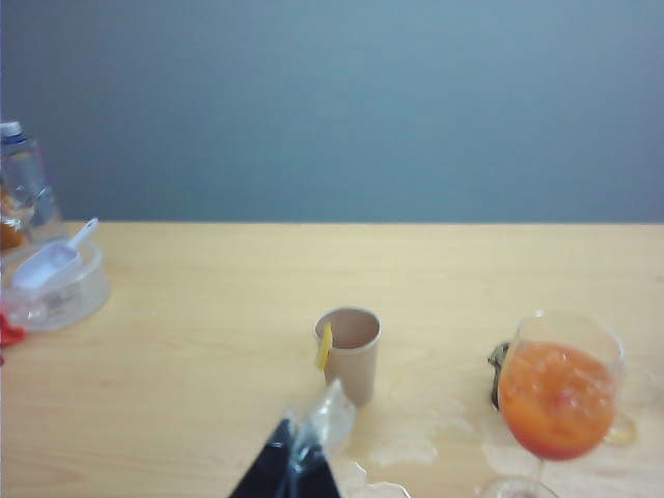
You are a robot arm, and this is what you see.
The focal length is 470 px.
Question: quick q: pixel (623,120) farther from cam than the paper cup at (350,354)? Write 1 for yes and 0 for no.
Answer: 1

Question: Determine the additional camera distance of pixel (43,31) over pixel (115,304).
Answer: It's 294 mm farther away.

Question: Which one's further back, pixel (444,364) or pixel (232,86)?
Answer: Pixel (232,86) is the more distant one.

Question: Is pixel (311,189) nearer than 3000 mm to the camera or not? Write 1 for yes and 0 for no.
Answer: 1

